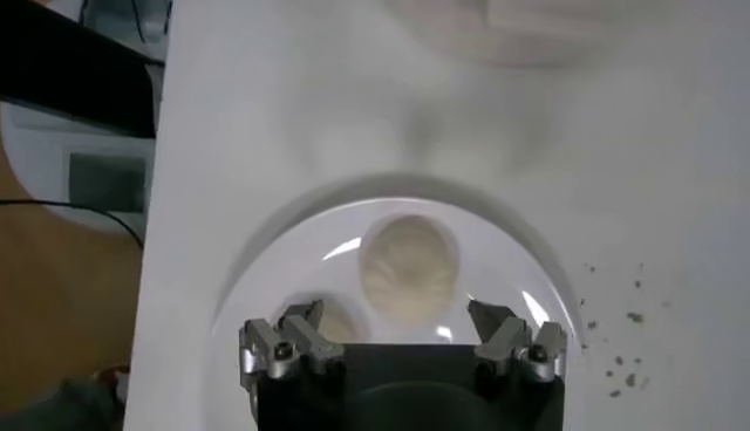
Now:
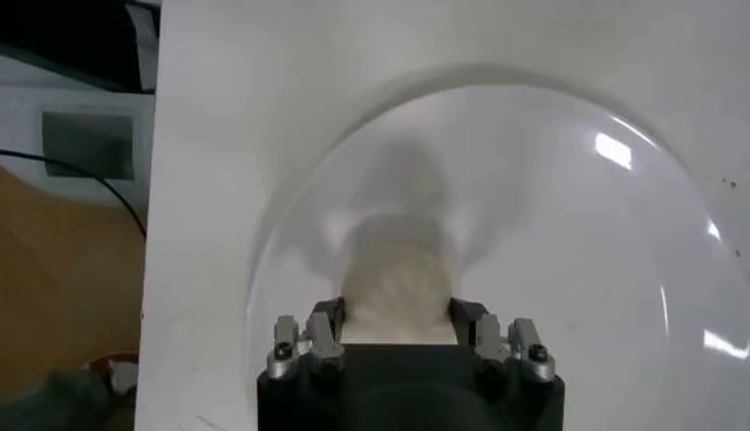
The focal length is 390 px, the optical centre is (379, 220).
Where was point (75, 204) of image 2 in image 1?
[94, 228]
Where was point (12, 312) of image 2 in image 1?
[33, 323]
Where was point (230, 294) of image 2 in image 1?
[196, 341]
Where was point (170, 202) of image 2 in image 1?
[156, 271]
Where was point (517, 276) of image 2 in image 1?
[413, 337]
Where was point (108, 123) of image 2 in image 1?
[125, 163]
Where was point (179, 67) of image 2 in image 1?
[167, 171]
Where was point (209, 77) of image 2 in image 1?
[188, 179]
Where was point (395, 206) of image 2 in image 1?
[320, 281]
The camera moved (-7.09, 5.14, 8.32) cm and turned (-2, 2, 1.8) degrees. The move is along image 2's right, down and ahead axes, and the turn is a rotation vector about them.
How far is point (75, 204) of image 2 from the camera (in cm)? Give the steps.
Match in image 1: (94, 228)
Lens distortion: small
With the camera's turn undone = (94, 228) rotated by (2, -2, -1.8) degrees = (73, 224)
Disparity in y = 224 - 204 = 20 px
Pixels from centre = 224 - 220 = 4 px
Depth = (focal length · move down - pixels from centre · move ahead) / disparity = (390 · 5.14 - 4 · 8.32) / 20 = (2004.6 - 33.28) / 20 = 1971.32 / 20 = 98.6 cm
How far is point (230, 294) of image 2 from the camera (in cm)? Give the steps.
Match in image 1: (196, 341)
Lens distortion: small
With the camera's turn undone = (196, 341) rotated by (2, -2, -1.8) degrees = (185, 334)
Disparity in x = 185 - 230 = -45 px
Pixels from centre = 185 - 379 = -194 px
Depth = (focal length · move right - pixels from centre · move ahead) / disparity = (390 · (-7.09) - (-194) · 8.32) / (-45) = (-2765.1 - (-1614.08)) / (-45) = -1151.02 / (-45) = 25.6 cm
